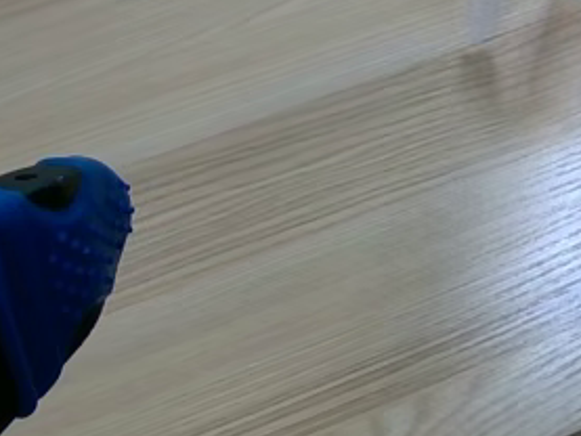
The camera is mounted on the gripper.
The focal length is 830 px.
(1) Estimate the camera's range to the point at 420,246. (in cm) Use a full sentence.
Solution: The point at 420,246 sits 33.9 centimetres from the camera.
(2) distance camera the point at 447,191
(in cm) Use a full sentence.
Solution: The distance from the camera to the point at 447,191 is 35.2 centimetres.
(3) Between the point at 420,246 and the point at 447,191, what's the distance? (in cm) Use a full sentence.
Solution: The vector from the point at 420,246 to the point at 447,191 has a length of 3.0 centimetres.
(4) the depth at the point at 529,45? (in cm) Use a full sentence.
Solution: The z-distance from the camera to the point at 529,45 is 39.6 centimetres.
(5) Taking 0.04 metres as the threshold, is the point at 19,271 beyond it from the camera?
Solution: yep
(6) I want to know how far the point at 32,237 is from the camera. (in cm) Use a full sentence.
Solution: The range from the camera to the point at 32,237 is 9.5 centimetres.
